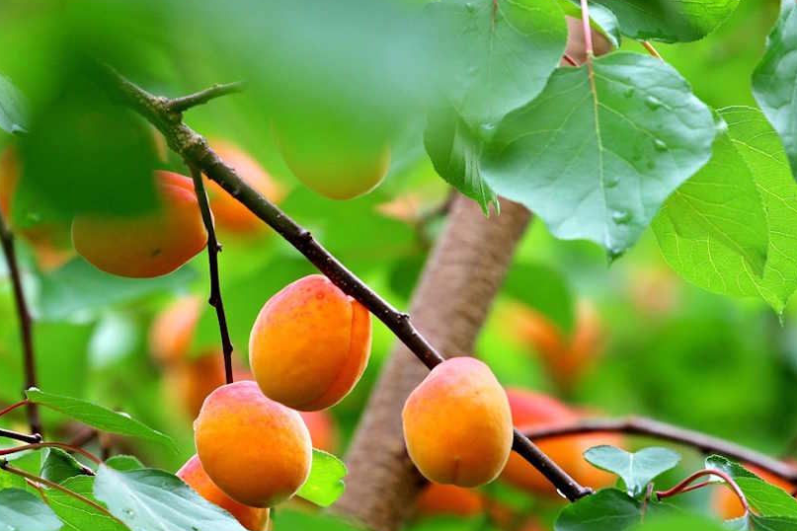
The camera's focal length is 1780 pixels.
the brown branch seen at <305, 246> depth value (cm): 64.6
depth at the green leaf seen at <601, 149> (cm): 60.0
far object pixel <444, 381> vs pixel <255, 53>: pixel <444, 381>
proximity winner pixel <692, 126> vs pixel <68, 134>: pixel <68, 134>
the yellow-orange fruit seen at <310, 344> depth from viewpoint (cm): 65.1
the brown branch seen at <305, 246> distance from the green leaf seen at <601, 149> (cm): 11.4
